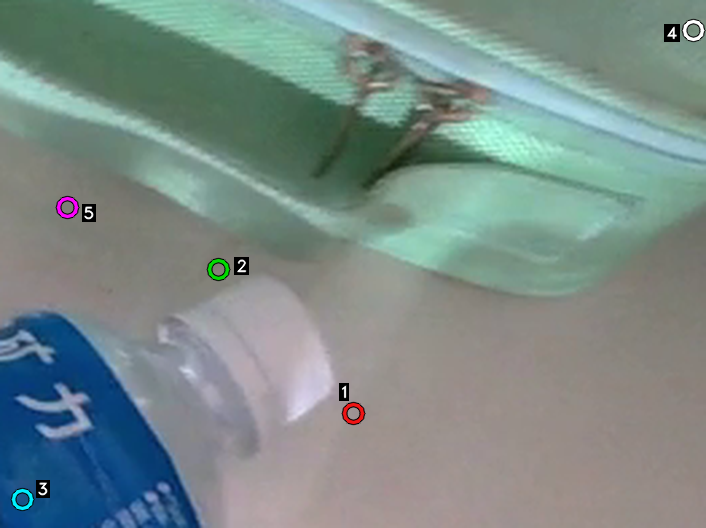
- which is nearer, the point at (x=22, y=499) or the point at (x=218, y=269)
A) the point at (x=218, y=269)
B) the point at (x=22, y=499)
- B) the point at (x=22, y=499)
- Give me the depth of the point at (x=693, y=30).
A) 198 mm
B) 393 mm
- A) 198 mm
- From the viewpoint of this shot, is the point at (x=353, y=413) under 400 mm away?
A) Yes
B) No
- A) Yes
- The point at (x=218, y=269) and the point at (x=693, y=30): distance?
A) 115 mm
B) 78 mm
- A) 115 mm
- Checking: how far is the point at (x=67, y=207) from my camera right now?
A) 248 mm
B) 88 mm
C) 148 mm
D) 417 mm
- A) 248 mm
